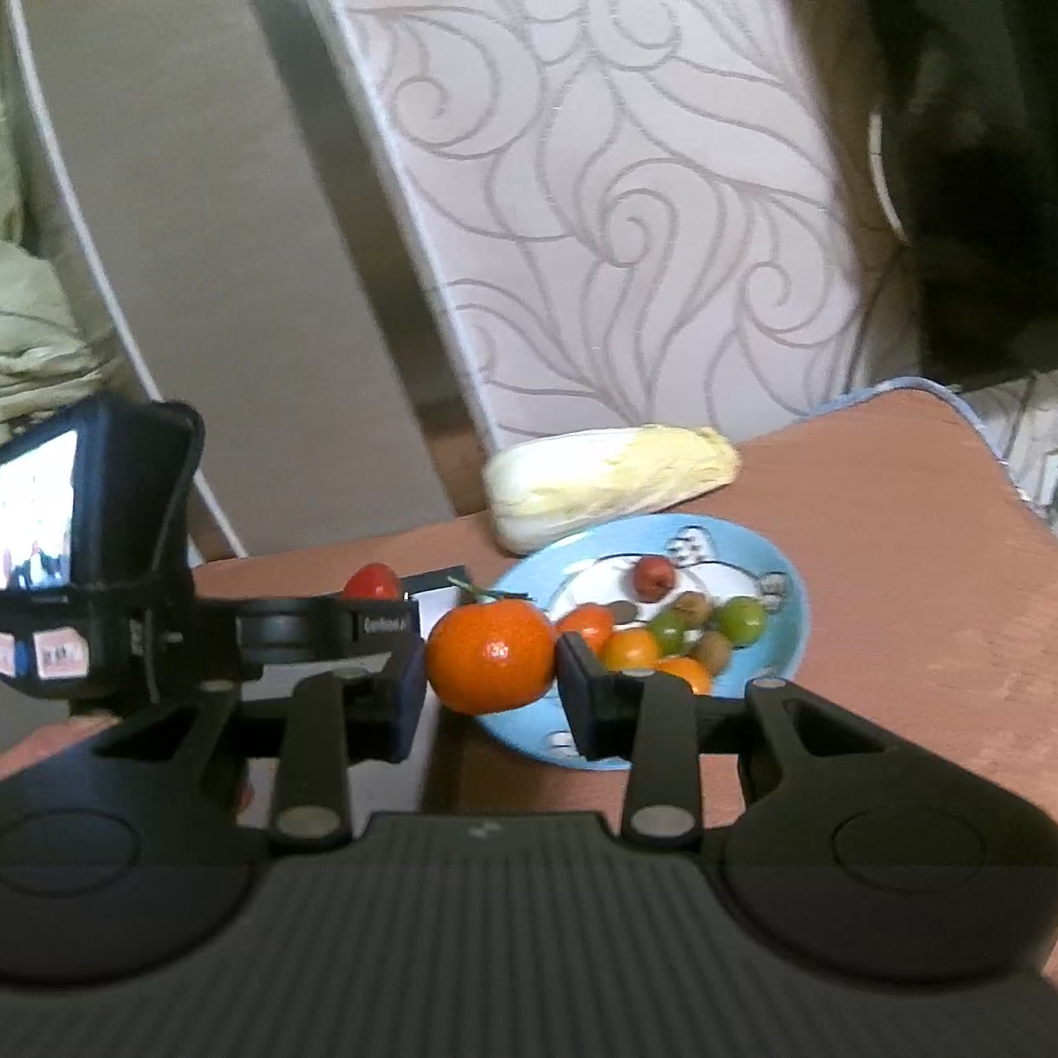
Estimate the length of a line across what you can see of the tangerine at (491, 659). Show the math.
True size: about 2.6 cm
Edges: (483, 603), (499, 712)
Size in pixels = sqrt((499 - 483)^2 + (712 - 603)^2) = 110 px
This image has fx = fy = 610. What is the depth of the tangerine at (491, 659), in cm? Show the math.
Depth = focal length * true size / size in pixels = 610 * 2.6 / 110 = 14.4 cm
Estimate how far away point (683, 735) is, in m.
0.08
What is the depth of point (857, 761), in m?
0.06
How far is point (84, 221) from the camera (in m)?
0.48
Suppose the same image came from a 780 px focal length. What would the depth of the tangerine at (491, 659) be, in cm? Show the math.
Depth = focal length * true size / size in pixels = 780 * 2.6 / 110 = 18.4 cm
